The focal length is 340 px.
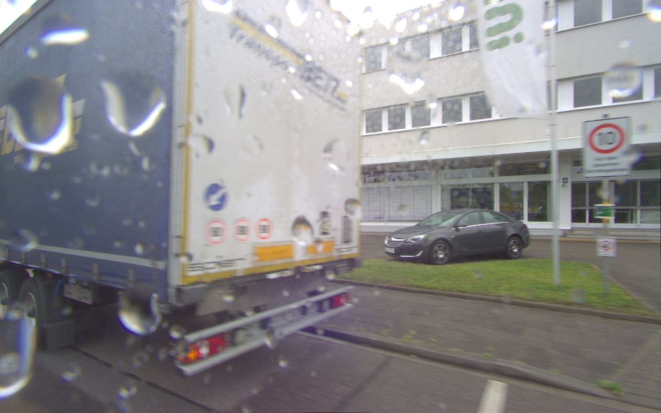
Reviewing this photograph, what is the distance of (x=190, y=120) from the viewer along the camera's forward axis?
86.9 inches

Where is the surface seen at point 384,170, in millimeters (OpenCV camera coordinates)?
(3206, -2452, 20392)

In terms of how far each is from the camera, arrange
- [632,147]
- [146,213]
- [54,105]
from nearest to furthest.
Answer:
1. [146,213]
2. [54,105]
3. [632,147]

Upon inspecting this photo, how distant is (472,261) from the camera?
383 inches

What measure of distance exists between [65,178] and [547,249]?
13.8 m

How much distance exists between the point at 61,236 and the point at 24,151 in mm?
1480

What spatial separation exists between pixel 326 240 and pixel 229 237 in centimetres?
119

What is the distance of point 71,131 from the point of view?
3.09 meters

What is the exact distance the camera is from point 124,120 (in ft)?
8.44

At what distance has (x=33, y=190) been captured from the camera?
358 centimetres

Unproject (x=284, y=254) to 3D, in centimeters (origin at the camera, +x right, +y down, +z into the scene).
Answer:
(-42, 36, 306)

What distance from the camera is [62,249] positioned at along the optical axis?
318 centimetres

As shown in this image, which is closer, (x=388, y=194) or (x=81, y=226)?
(x=81, y=226)

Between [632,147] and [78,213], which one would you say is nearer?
[78,213]

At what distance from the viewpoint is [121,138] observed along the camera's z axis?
2597 mm

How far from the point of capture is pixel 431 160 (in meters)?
17.1

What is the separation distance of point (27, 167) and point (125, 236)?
2.25 m

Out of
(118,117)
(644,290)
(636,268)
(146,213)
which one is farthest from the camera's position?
(636,268)

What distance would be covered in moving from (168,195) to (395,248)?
299 inches

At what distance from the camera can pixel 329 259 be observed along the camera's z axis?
3.72 meters

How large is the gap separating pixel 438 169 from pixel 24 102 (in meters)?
17.8

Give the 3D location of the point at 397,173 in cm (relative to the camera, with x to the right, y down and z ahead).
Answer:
(460, -258, 2334)

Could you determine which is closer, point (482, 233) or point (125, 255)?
point (125, 255)
